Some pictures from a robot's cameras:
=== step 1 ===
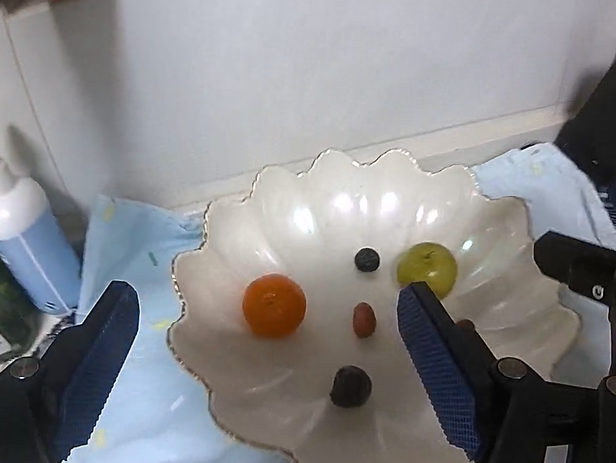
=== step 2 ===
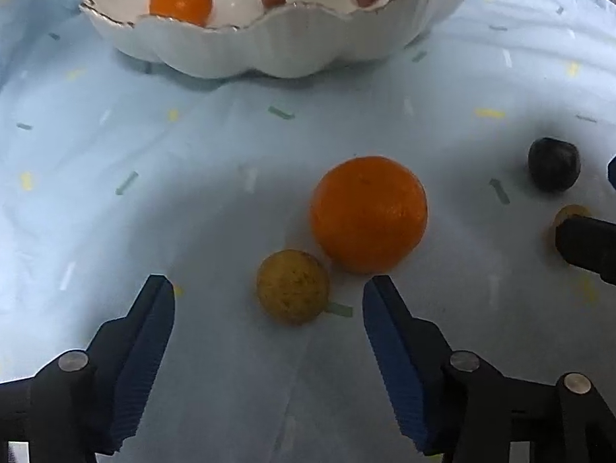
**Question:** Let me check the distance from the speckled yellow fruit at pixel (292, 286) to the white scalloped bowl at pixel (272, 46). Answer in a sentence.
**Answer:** As the crow flies, the speckled yellow fruit at pixel (292, 286) to the white scalloped bowl at pixel (272, 46) is 10.6 cm.

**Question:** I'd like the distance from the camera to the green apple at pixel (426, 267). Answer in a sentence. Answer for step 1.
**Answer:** The depth at the green apple at pixel (426, 267) is 27.9 cm.

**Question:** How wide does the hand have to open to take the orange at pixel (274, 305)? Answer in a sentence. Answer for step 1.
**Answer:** The real width of the orange at pixel (274, 305) is roughly 4.6 cm.

